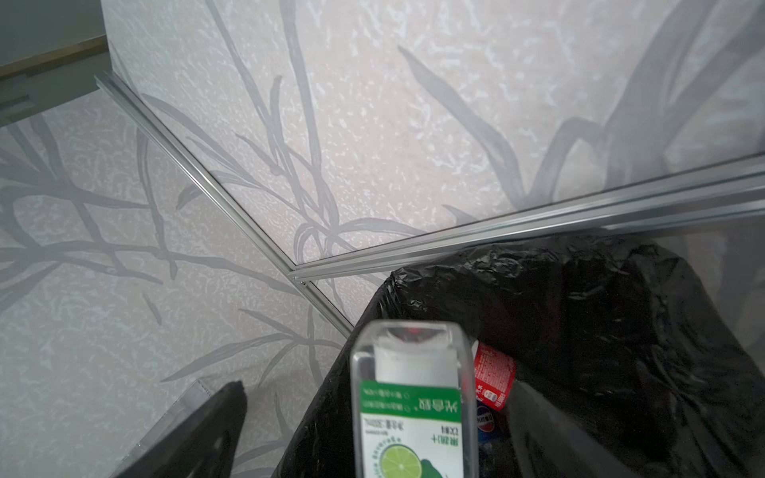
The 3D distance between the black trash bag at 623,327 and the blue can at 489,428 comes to 196 mm.
